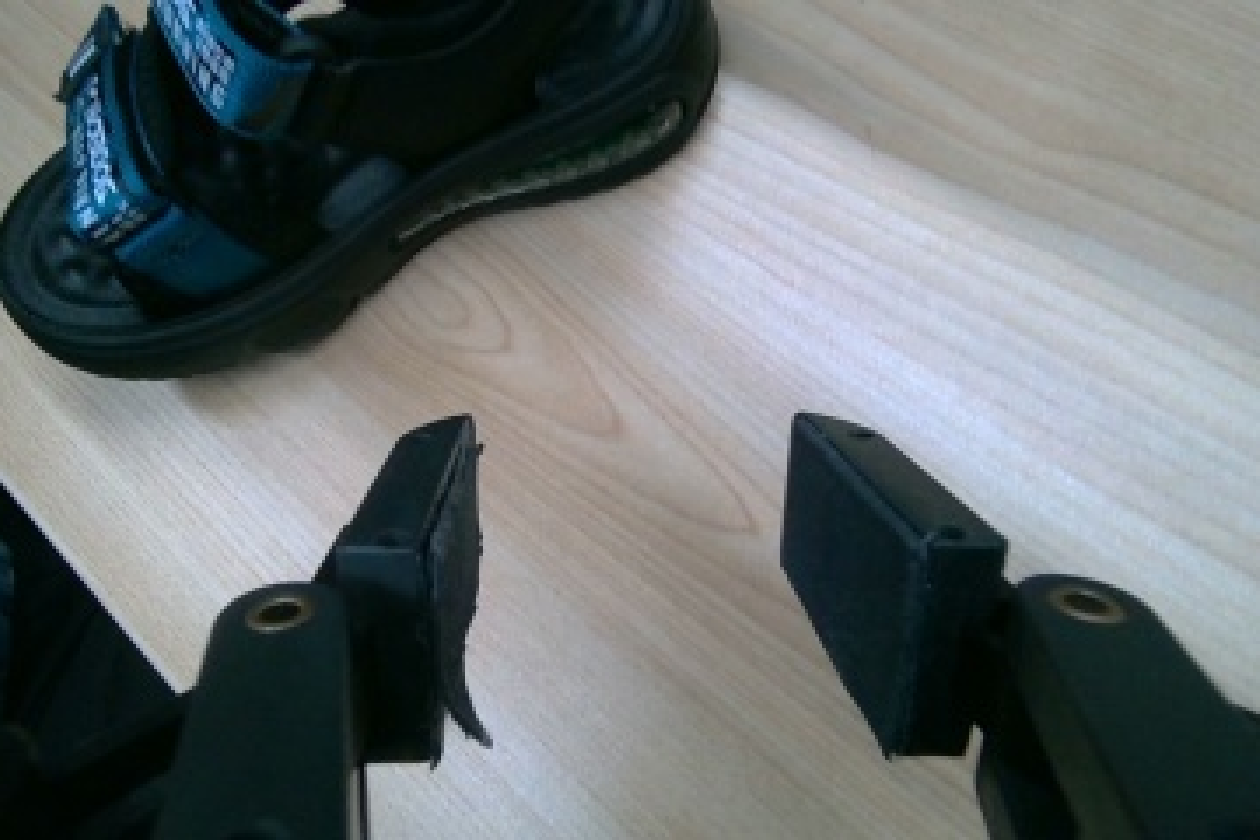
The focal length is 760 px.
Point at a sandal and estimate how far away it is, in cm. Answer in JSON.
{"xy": [134, 243], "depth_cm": 16.1}
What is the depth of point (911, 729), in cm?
7.6
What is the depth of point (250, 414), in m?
0.205
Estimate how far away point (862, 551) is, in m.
0.081
